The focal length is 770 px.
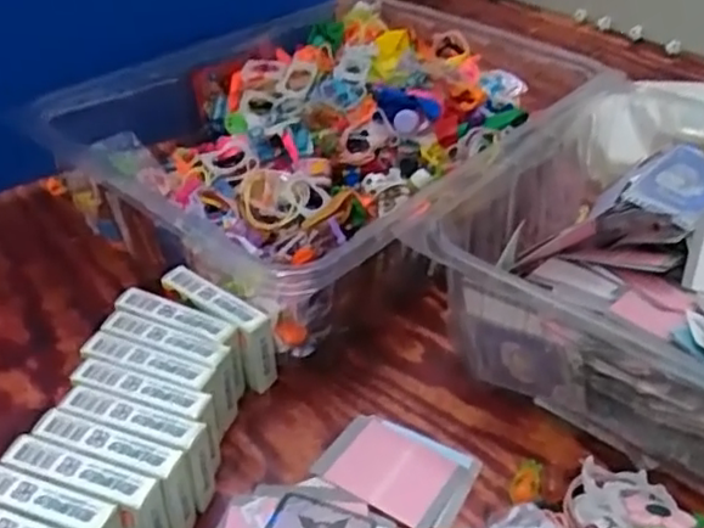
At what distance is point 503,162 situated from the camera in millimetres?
602

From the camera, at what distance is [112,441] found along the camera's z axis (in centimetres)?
45.5

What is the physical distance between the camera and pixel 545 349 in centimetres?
51.2

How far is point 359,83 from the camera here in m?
0.744

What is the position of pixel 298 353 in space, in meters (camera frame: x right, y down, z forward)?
(-0.039, 0.066, 0.571)

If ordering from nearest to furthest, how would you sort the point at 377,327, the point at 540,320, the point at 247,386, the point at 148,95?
1. the point at 540,320
2. the point at 247,386
3. the point at 377,327
4. the point at 148,95

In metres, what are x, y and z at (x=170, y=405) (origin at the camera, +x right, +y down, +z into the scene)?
(-0.111, 0.087, 0.476)

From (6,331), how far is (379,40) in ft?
1.517

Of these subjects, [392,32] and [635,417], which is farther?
[392,32]

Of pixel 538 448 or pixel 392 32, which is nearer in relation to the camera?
pixel 538 448

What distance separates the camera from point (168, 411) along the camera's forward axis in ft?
1.552

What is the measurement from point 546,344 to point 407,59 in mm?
369

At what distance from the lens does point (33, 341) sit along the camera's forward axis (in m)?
0.614

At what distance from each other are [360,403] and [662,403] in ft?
0.686

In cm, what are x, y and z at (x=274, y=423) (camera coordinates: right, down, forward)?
(-5.6, 11.4, 55.2)

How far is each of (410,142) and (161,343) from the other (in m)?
0.304

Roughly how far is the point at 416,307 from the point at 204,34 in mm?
330

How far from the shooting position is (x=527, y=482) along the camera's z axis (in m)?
0.502

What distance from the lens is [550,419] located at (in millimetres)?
552

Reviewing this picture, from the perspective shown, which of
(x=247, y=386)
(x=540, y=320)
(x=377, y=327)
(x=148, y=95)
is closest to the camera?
(x=540, y=320)

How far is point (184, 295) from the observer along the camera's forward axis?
0.566 meters

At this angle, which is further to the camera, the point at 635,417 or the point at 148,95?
the point at 148,95

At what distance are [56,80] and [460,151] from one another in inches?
14.34
